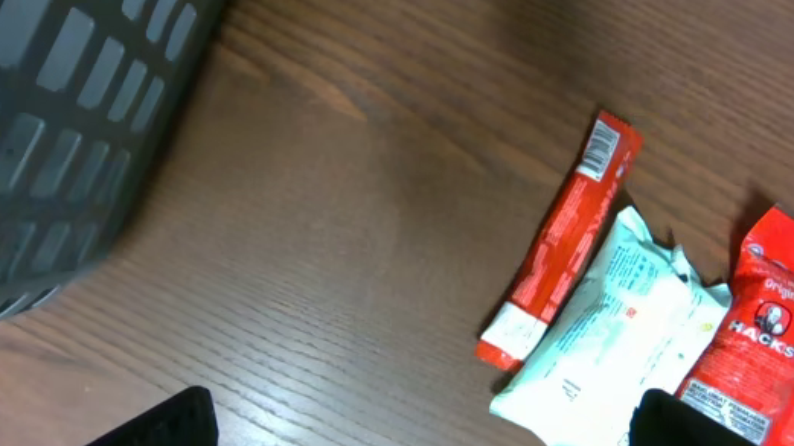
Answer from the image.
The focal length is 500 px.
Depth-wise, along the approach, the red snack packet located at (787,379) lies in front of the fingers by 5 in.
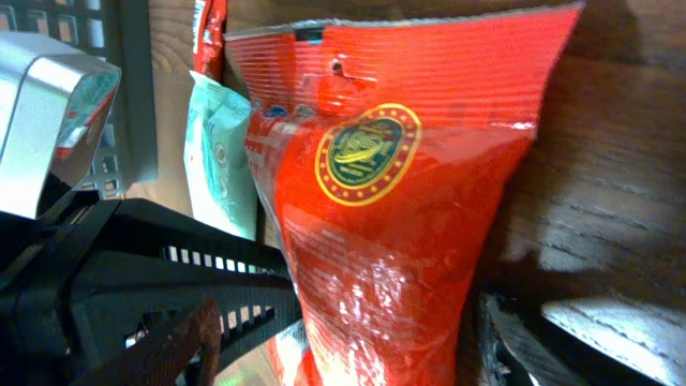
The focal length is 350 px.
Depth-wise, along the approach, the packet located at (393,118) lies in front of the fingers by 1 in.
